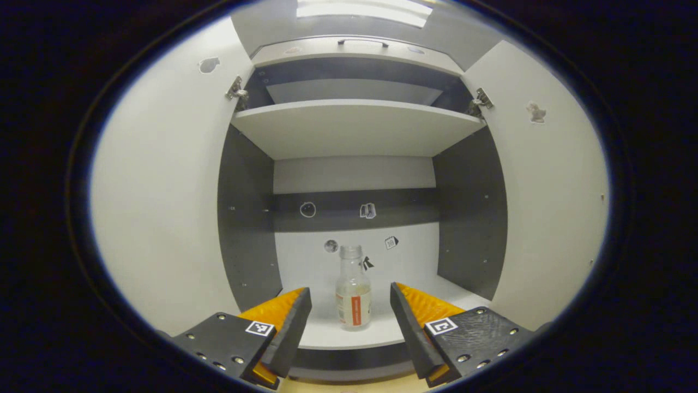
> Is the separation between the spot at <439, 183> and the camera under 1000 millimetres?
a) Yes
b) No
a) Yes
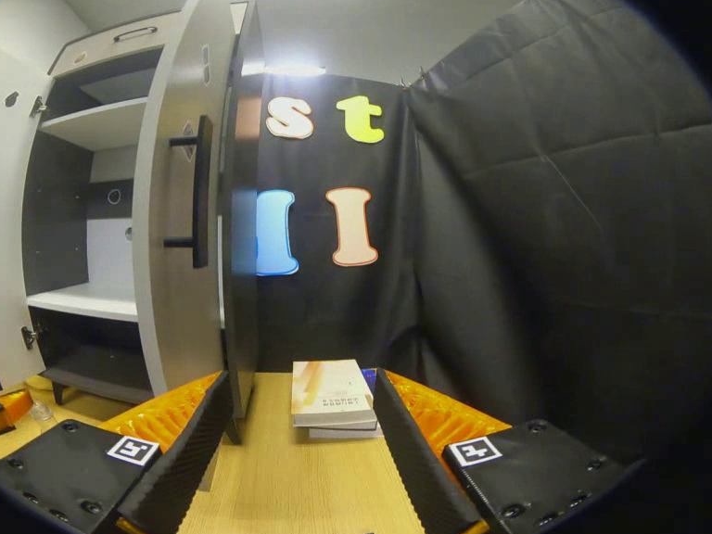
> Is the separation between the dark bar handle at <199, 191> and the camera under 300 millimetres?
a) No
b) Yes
b) Yes
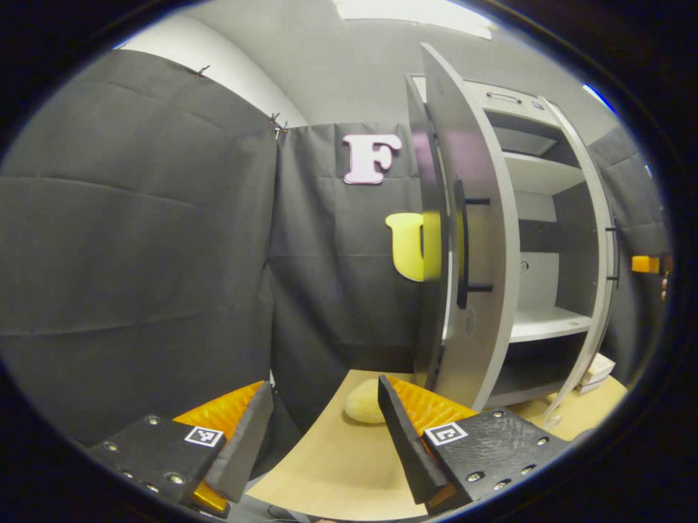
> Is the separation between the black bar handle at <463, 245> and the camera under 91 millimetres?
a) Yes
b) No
b) No
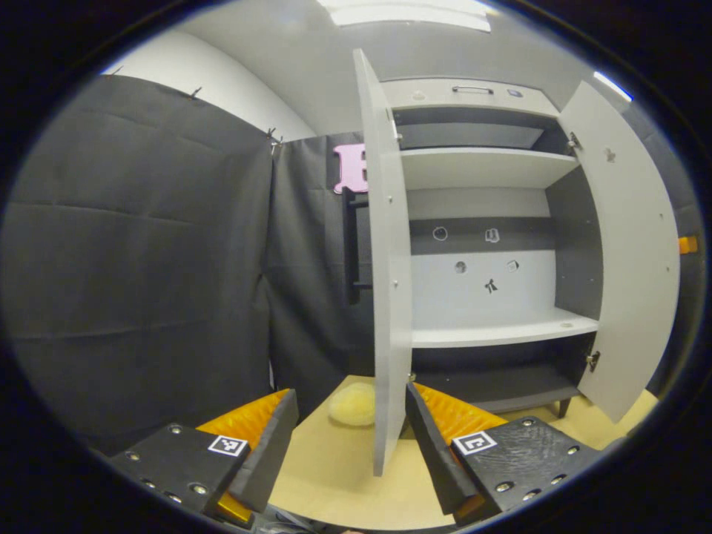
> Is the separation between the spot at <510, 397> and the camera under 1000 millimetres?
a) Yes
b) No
a) Yes
